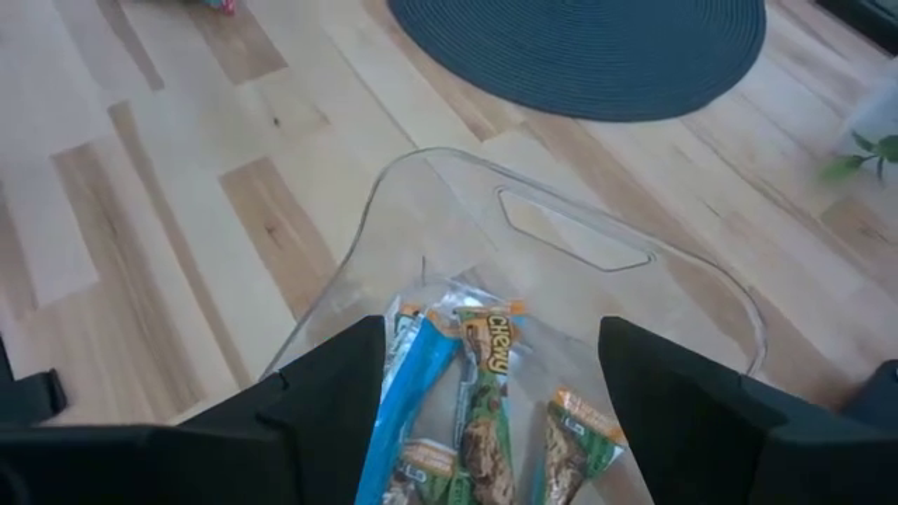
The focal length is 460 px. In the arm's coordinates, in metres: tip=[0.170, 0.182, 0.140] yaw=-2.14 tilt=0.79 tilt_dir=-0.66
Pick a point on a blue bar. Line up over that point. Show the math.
Blue bar: pixel (399, 403)
Going straight down, the gripper lands at: (443, 408)
Offset right in the picture ≈ -0.026 m
Offset up in the picture ≈ -0.001 m
Picture right, in the arm's axes = (cos(yaw), sin(yaw)) = (cos(-2.14), sin(-2.14)) = (-0.539, -0.842)
Picture up, in the arm's axes = (-sin(yaw), cos(yaw)) = (0.842, -0.539)
Move = offset right × picture right + offset up × picture up = -0.026 × (-0.539, -0.842) + (-0.001) × (0.842, -0.539) = (0.013, 0.022) m
Goal = tip + move = (0.170, 0.182) + (0.013, 0.022) = (0.183, 0.204) m
Length of the move = √(0.013² + 0.022²) = 0.026 m
Lined up already (within 0.02 m)? 0.026 ≥ 0.02, so no
